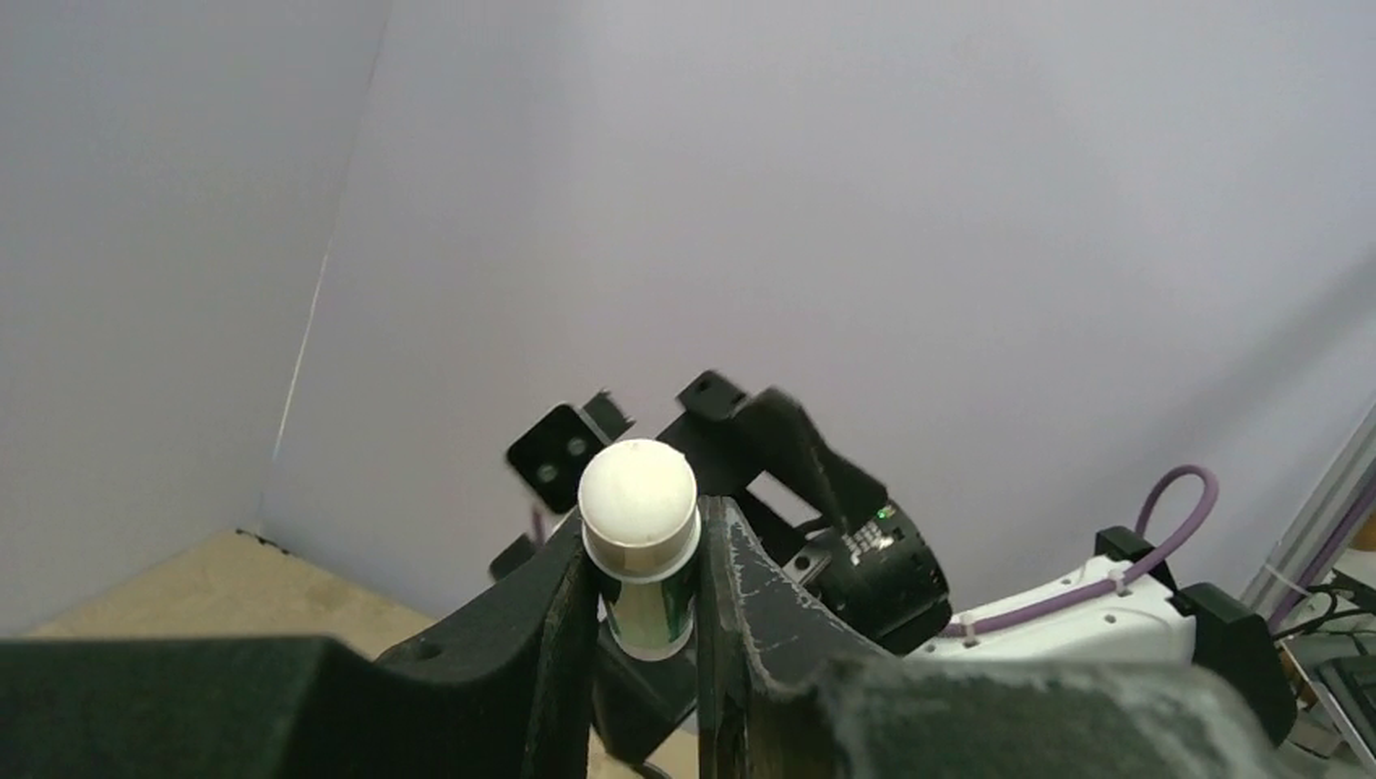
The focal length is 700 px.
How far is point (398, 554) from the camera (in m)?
0.822
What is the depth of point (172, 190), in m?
0.549
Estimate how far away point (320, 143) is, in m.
0.691
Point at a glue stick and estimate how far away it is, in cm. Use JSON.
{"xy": [638, 487], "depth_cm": 10.6}
